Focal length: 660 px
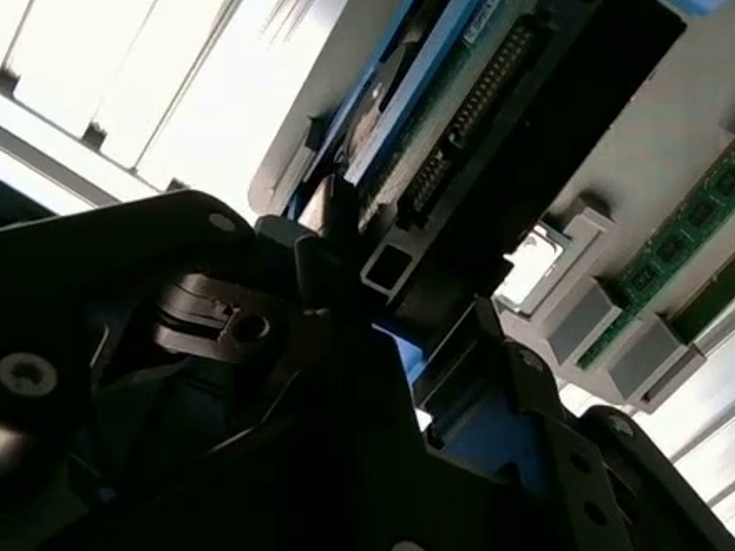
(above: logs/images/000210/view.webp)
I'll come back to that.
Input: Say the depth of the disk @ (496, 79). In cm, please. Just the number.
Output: 11.9
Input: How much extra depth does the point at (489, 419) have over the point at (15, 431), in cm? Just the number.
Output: 5.2
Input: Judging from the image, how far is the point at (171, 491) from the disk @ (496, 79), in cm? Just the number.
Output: 8.7
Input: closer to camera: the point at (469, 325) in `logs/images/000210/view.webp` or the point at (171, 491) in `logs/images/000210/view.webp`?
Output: point at (171, 491) in `logs/images/000210/view.webp`
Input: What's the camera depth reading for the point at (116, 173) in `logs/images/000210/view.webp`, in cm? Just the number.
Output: 27.3
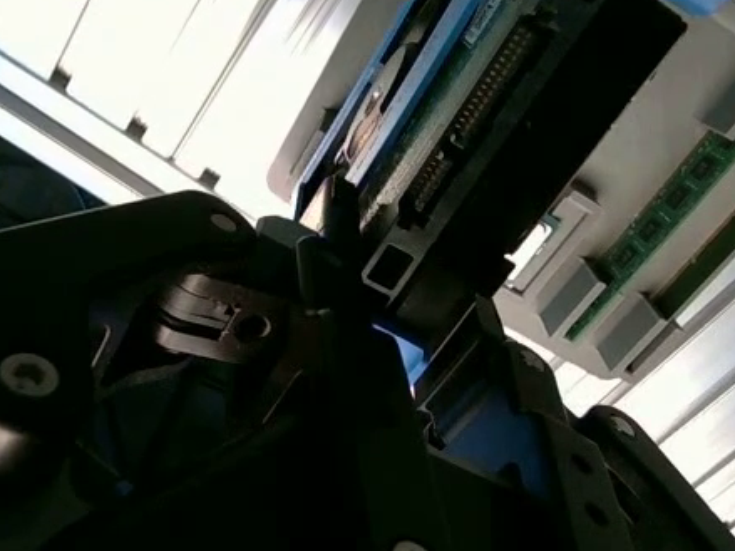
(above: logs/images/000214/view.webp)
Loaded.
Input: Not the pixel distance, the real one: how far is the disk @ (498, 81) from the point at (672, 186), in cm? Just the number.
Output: 20.0
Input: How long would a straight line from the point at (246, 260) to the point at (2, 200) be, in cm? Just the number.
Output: 122.5
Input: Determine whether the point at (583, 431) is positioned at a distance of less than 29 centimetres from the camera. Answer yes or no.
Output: yes
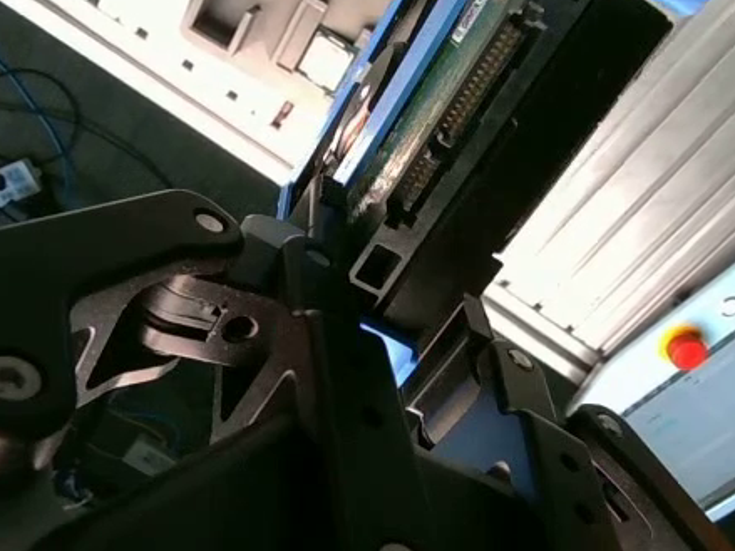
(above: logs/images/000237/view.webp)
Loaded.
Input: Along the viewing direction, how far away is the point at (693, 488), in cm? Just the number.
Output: 64.2
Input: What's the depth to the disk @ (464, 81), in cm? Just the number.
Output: 13.2
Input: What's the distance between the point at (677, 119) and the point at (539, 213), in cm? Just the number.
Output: 12.3
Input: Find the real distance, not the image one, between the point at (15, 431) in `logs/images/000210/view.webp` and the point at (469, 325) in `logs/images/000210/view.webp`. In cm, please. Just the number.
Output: 9.1
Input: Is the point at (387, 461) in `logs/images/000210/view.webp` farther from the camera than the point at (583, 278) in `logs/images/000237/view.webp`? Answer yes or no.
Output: no
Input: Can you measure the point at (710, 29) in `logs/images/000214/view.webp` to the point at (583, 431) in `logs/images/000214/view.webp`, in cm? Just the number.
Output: 22.0
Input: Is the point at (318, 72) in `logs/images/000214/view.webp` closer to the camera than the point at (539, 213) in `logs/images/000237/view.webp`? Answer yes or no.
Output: yes
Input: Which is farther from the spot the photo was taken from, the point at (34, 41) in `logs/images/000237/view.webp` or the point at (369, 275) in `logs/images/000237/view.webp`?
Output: point at (34, 41) in `logs/images/000237/view.webp`
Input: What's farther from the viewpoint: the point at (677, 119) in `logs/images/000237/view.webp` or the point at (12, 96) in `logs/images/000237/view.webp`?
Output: point at (12, 96) in `logs/images/000237/view.webp`
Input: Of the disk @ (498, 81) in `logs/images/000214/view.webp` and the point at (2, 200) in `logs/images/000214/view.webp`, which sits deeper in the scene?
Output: point at (2, 200) in `logs/images/000214/view.webp`
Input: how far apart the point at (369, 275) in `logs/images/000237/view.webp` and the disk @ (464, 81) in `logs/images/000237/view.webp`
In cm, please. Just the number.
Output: 4.4
